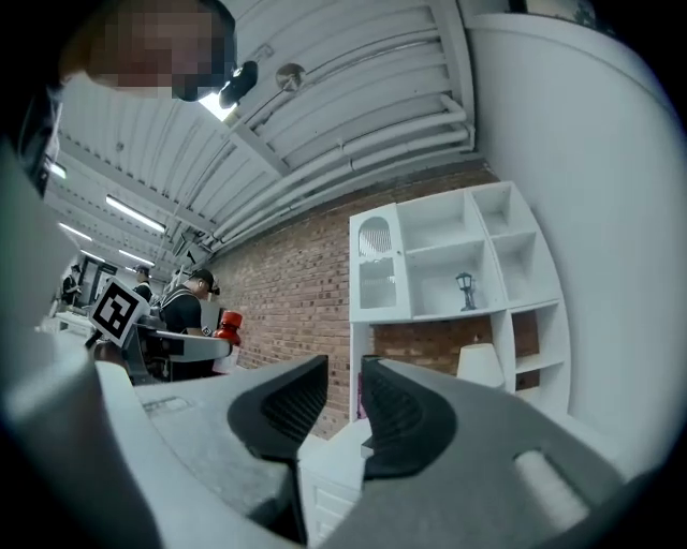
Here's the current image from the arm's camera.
How do the point at (346,233) and the point at (248,315) compare, which is closer to the camera?
The point at (346,233)
Which one is more in the foreground, the point at (381,174) or the point at (301,219)?
The point at (381,174)
What's the camera's distance to the point at (302,327), in metres?
1.30 m
Is the point at (382,336) or the point at (323,133) the nearer one?
The point at (382,336)
Tell me how far it is between the point at (302,327) and the point at (248,315). In metres, please.
0.87 m
